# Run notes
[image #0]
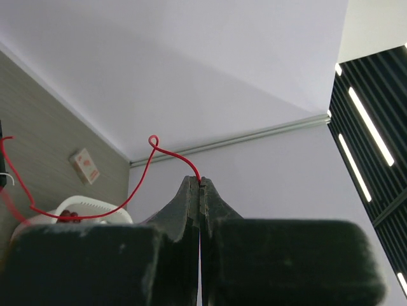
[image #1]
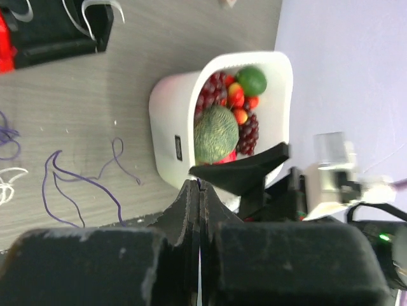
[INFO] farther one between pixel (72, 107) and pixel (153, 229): pixel (72, 107)
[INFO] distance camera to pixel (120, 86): 430 millimeters
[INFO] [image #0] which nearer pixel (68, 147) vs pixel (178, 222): pixel (178, 222)
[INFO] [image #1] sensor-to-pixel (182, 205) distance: 100 millimeters
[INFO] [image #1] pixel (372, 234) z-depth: 222 millimeters
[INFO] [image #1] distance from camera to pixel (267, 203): 273 millimeters
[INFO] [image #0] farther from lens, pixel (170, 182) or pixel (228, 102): pixel (170, 182)
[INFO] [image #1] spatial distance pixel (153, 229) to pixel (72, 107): 402 millimeters
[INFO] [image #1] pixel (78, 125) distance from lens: 390 millimeters
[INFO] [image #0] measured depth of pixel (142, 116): 982 millimeters
